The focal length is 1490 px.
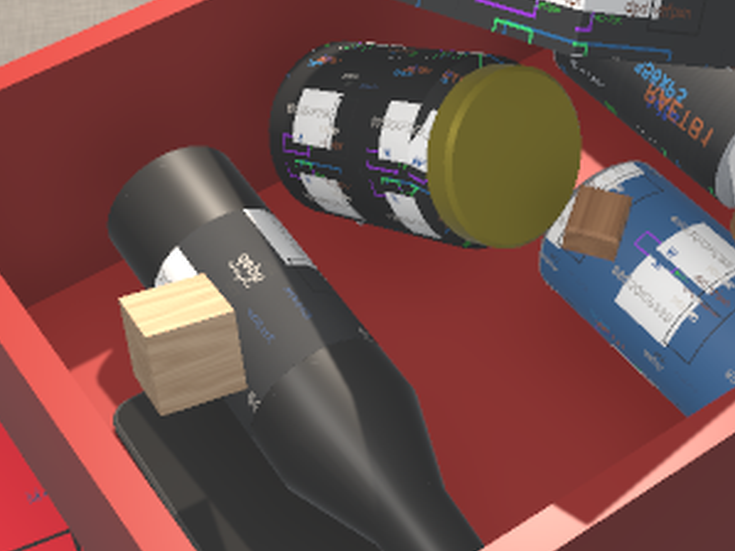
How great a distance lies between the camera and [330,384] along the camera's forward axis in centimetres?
53.7

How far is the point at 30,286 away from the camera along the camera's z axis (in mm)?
655

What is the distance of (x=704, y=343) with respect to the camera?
1.822 feet

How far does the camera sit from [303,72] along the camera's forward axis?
638mm

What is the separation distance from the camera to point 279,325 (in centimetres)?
55.3

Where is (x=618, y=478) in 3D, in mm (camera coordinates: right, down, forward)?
(75, 61, 445)

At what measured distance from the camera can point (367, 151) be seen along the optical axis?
0.589 metres

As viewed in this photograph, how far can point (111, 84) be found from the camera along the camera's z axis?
2.007 feet

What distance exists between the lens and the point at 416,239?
2.219 feet
